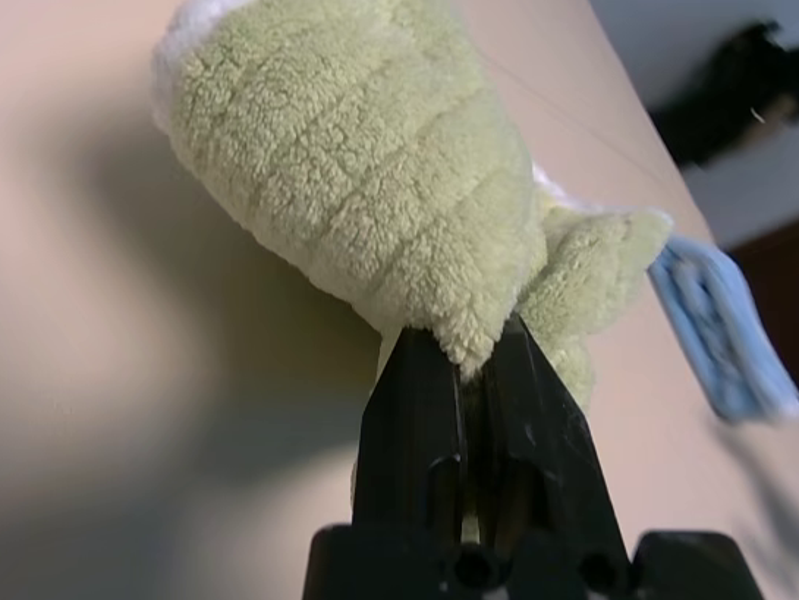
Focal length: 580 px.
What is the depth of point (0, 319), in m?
0.131
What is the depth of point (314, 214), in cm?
10.0
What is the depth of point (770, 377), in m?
0.438
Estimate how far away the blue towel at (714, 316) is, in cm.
45.7
